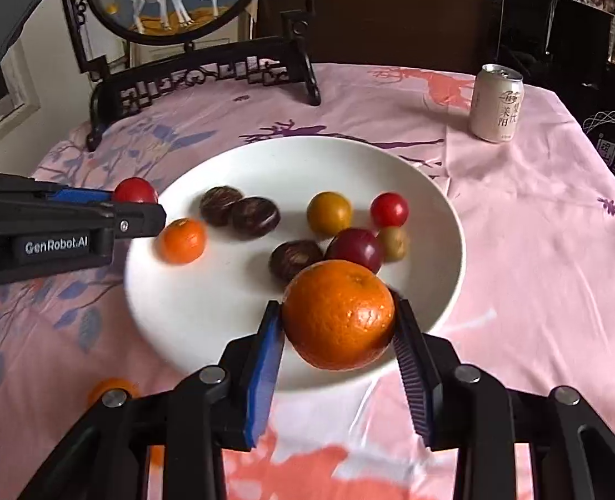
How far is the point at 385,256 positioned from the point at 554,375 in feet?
0.494

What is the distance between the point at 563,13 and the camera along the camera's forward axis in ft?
1.994

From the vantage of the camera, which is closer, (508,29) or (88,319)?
(88,319)

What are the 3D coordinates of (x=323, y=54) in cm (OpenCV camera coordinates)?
(4.2, -67.9, 105.5)

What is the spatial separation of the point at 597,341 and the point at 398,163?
230 millimetres

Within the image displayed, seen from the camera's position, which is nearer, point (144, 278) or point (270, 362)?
point (270, 362)

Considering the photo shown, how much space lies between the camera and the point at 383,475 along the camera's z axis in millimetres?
158

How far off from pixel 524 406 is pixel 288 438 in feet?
0.496

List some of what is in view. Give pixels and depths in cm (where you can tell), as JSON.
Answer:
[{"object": "orange mandarin", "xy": [340, 314], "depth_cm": 10.7}, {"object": "tomato", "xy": [136, 190]}]

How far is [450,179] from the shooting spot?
307mm

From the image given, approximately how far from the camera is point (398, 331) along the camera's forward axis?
10.8 centimetres

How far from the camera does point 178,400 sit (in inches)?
2.70

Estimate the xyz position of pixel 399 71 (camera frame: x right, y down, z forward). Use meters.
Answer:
(0.161, -0.322, 0.541)

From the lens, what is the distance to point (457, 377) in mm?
72

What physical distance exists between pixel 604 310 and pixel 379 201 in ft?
0.688

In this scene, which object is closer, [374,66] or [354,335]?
[354,335]

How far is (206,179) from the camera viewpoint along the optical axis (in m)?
0.314

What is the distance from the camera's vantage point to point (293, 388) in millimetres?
170
